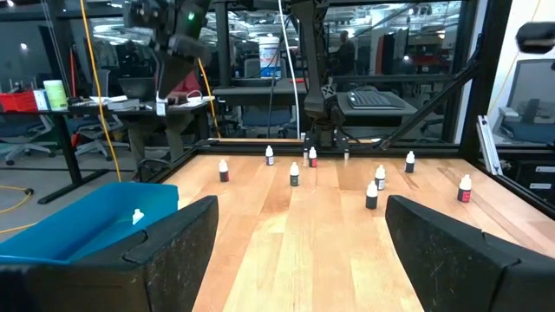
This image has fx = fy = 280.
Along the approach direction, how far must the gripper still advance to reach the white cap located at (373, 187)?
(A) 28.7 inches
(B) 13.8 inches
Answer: B
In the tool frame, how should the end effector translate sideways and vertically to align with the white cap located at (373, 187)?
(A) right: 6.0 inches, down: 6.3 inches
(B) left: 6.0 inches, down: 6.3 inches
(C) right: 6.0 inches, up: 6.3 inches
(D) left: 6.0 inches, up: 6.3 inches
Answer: A
